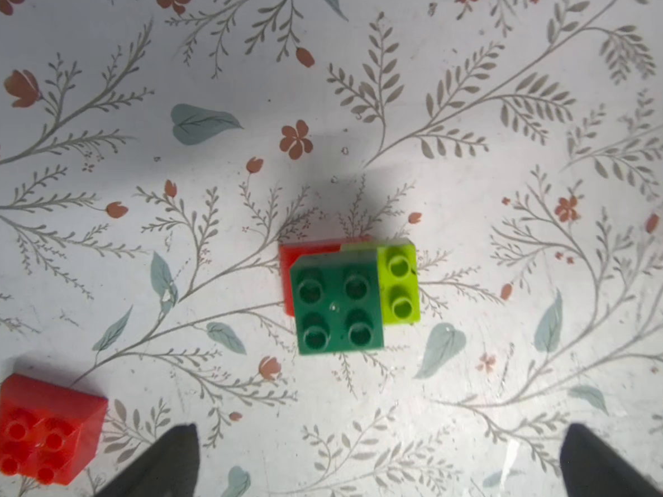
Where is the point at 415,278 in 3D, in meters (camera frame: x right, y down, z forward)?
(0.036, 0.012, 0.154)

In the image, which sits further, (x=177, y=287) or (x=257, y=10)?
(x=177, y=287)

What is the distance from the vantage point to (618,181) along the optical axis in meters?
0.18

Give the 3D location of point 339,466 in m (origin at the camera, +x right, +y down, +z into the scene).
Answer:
(0.006, 0.110, 0.211)

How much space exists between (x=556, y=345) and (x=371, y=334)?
0.411 ft

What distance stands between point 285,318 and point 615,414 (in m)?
0.19

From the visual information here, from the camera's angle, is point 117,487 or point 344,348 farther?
point 344,348

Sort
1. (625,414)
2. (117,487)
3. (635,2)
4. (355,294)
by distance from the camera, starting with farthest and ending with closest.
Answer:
(625,414) → (635,2) → (355,294) → (117,487)

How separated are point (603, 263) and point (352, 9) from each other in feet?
0.58

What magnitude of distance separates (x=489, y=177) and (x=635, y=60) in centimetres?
9.3

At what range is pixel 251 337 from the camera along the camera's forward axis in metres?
0.20

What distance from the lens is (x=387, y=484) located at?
21.1 centimetres

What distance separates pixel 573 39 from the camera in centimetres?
17.0

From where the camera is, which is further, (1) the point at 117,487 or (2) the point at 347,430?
(2) the point at 347,430

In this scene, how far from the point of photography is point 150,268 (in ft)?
0.66

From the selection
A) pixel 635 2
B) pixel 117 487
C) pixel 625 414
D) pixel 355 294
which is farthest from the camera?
pixel 625 414

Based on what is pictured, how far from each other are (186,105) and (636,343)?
0.862ft

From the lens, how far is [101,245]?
0.20 metres

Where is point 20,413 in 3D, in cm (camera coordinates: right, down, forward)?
(-14.1, 7.0, 19.4)

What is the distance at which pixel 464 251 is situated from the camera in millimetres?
190

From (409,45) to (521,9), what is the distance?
0.192 feet

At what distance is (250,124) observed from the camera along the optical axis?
0.612 ft

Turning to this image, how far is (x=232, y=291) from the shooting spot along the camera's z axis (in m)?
0.20
